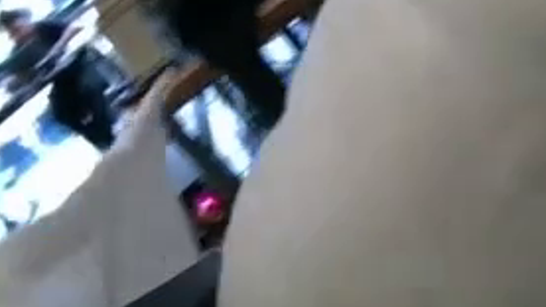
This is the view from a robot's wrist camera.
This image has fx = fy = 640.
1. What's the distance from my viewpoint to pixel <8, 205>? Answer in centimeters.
416 centimeters
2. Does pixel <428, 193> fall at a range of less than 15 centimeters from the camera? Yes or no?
yes
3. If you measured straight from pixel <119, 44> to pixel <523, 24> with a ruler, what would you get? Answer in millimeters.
2138 millimeters
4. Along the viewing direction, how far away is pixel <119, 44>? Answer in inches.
83 inches
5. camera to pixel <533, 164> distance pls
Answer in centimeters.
6 centimeters
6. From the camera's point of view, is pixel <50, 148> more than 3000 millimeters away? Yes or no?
yes
